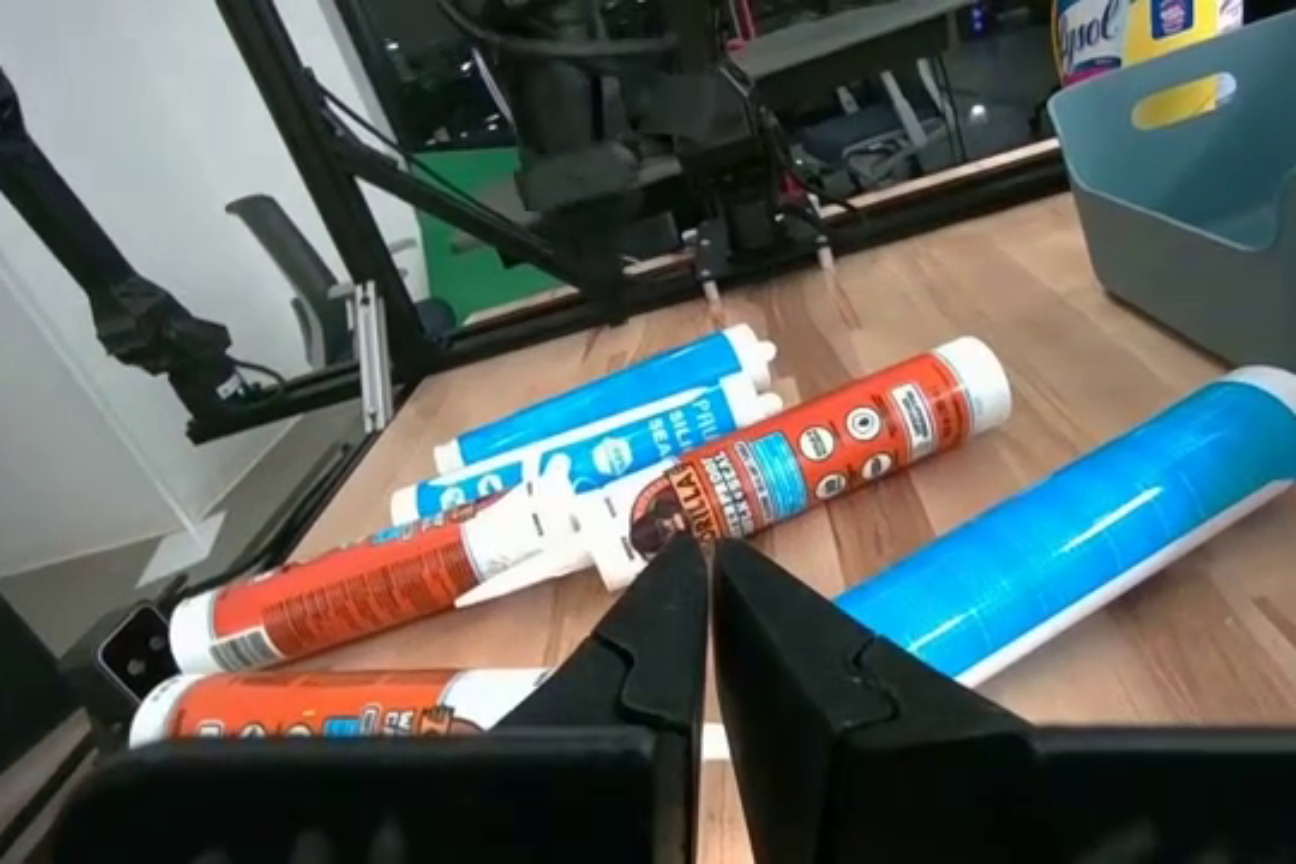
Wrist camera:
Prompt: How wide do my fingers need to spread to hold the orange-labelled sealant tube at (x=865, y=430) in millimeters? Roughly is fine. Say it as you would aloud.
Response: forty-six millimetres

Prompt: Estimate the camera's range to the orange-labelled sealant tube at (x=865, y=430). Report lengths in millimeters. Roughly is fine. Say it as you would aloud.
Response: three hundred sixty-six millimetres

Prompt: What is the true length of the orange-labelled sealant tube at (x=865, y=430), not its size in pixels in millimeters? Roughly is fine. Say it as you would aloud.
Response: two hundred thirteen millimetres

